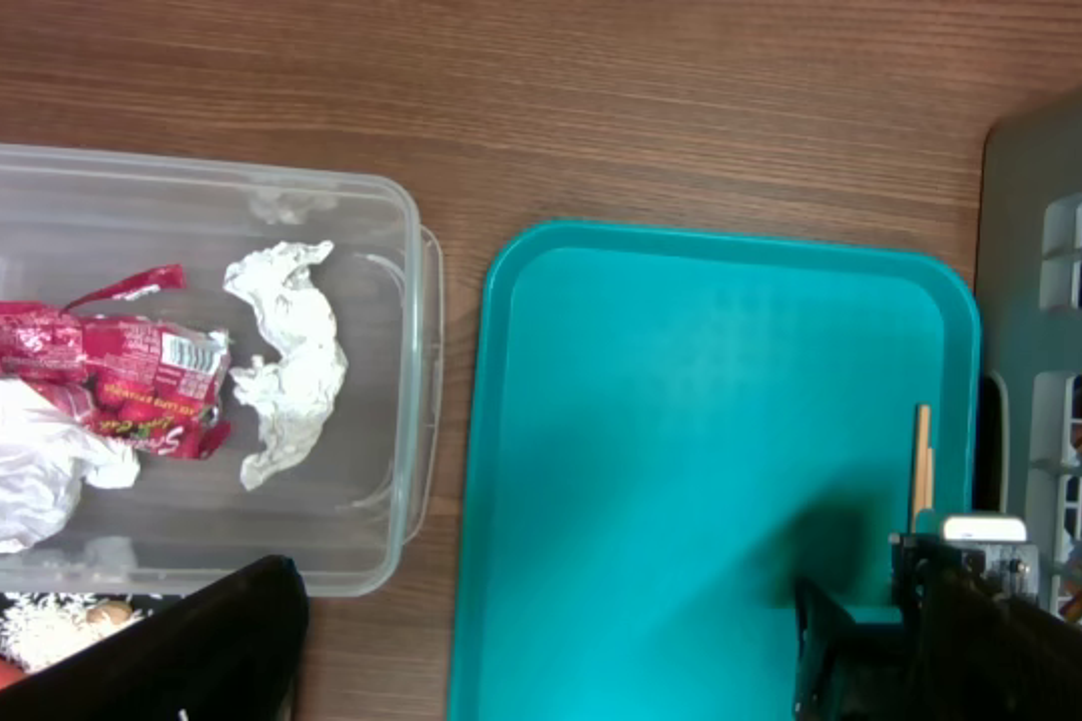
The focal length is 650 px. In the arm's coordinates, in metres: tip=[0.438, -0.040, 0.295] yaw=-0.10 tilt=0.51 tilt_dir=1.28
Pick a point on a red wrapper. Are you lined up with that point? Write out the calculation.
Red wrapper: at (97, 361)
Spot straight below the gripper: (564, 440)
Error right in the picture ≈ -0.250 m
Error up in the picture ≈ 0.042 m
Picture right, in the arm's axes = (cos(yaw), sin(yaw)) = (cos(-0.10), sin(-0.10)) = (0.995, -0.100)
Picture up, in the arm's axes = (-sin(yaw), cos(yaw)) = (0.100, 0.995)
Move = error right * picture right + error up * picture up = -0.250 * (0.995, -0.100) + 0.042 * (0.100, 0.995) = (-0.245, 0.067) m
New position = tip + move = (0.438, -0.040) + (-0.245, 0.067) = (0.193, 0.027) m
Length of the move = sqrt((-0.245)^2 + 0.067^2) = 0.254 m
Lined up (within 0.02 m)? 0.254 >= 0.02, so no
